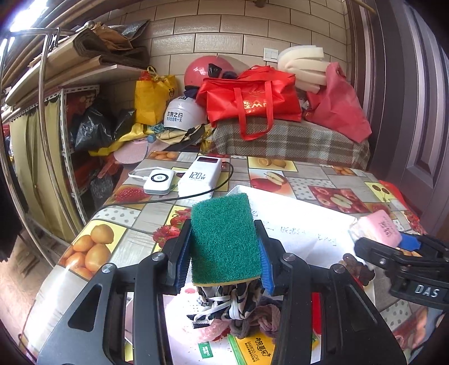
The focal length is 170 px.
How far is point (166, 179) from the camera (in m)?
0.374
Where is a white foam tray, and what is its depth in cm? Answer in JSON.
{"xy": [294, 213], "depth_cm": 29.1}
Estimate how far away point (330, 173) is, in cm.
49.7
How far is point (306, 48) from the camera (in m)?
0.498
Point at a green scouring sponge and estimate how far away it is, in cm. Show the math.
Pixel: (224, 241)
Edges: (192, 243), (257, 236)
Size in pixels = sqrt((257 - 192)**2 + (243 - 236)**2) = 65 px
Physical size ~ 3.8 cm
Distance from the camera = focal length * physical size / size in pixels = 170 * 3.8 / 65 = 9.9 cm
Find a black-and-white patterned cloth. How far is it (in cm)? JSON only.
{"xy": [224, 303], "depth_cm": 9.7}
